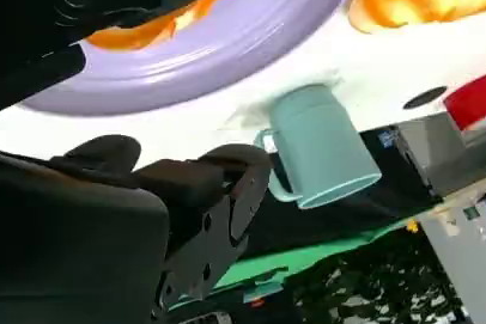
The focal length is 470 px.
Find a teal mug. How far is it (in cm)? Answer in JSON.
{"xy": [328, 164], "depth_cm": 39.9}
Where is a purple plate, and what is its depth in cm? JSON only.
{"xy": [278, 8], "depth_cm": 28.0}
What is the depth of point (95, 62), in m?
0.27
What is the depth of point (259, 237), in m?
0.86
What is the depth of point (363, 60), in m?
0.42
